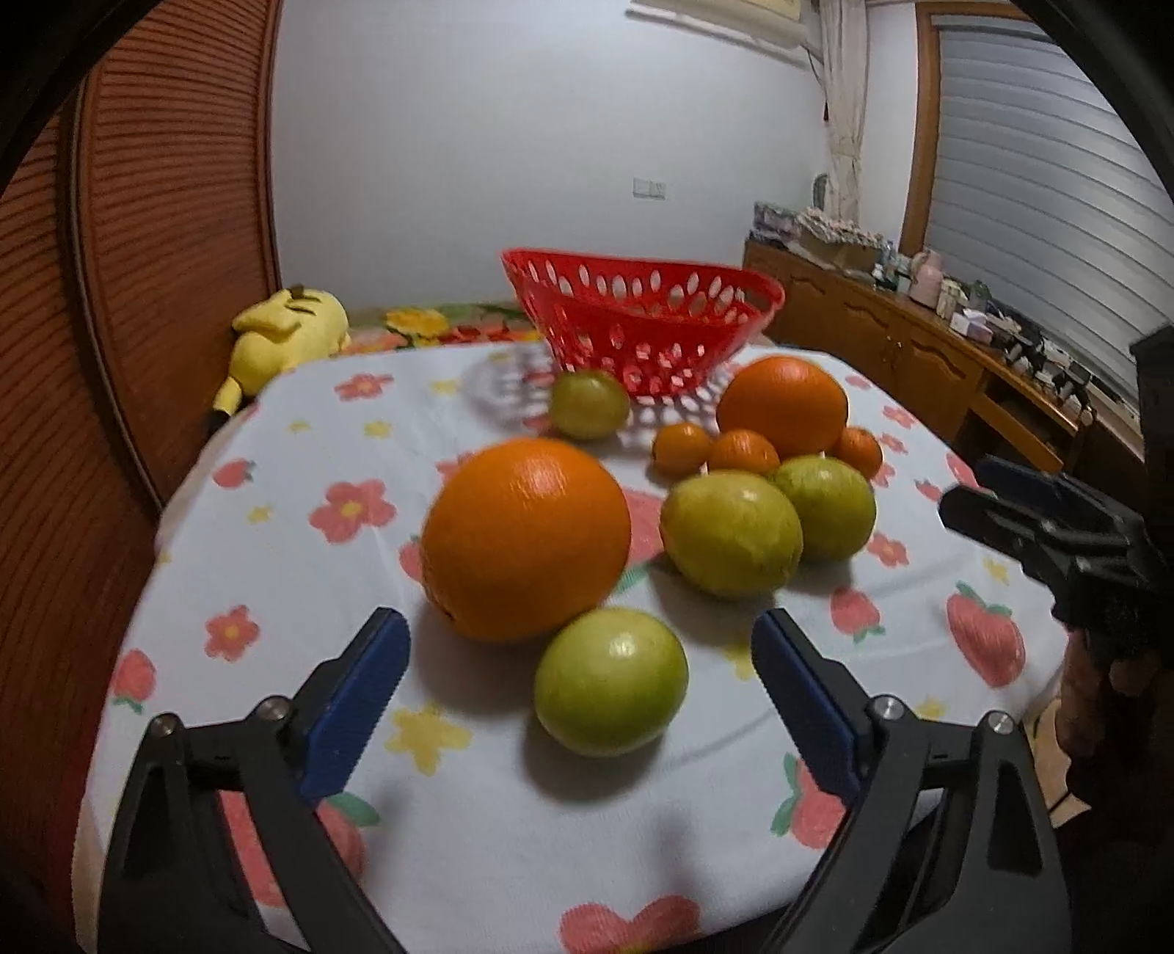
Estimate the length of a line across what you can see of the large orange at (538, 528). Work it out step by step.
Physical size: about 8.2 cm
Endpoints: (426, 593), (616, 483)
Apparent size = sqrt((616 - 426)^2 + (593 - 483)^2) = 220 px
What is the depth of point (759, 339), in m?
1.387
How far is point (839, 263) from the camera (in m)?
1.505
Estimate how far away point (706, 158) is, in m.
1.772
